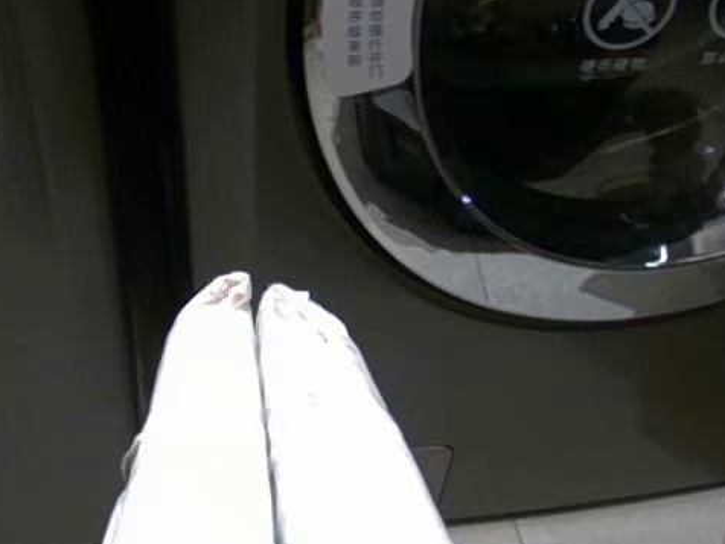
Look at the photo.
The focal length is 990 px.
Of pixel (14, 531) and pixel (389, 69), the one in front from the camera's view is pixel (389, 69).
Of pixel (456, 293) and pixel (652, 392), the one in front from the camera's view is pixel (456, 293).
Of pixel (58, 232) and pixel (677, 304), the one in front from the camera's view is pixel (58, 232).
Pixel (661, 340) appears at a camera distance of 86.6 cm.
